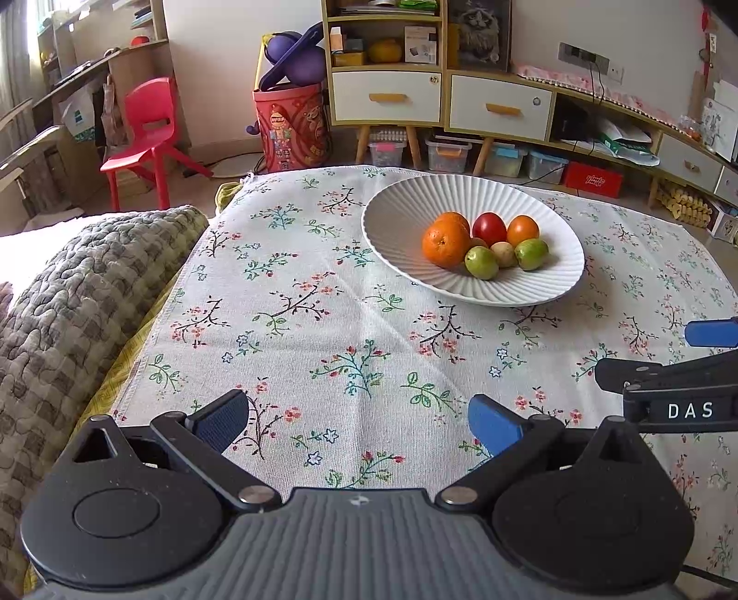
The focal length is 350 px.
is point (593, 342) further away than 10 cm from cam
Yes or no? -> yes
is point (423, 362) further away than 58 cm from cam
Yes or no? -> no
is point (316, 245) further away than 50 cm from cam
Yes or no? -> no
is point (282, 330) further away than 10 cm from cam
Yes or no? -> yes
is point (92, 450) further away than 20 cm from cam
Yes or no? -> no
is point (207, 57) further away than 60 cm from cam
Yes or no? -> yes
